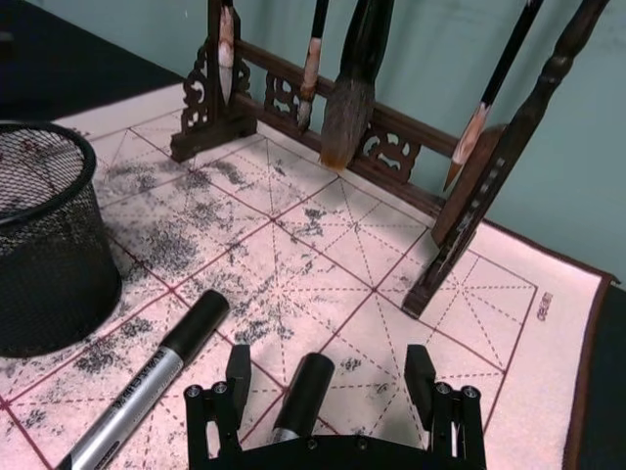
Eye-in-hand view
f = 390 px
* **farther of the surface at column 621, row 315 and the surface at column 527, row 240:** surface at column 527, row 240
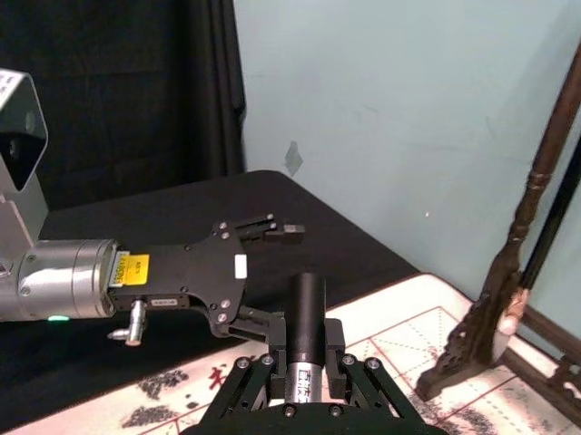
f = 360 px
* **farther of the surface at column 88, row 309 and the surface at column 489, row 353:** surface at column 489, row 353
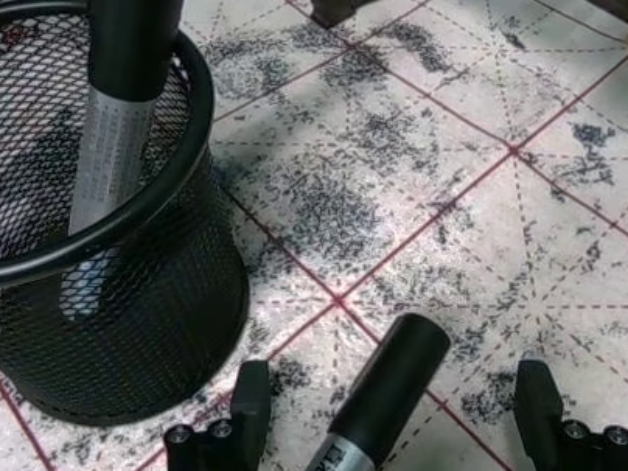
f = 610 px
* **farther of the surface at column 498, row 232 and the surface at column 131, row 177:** surface at column 498, row 232
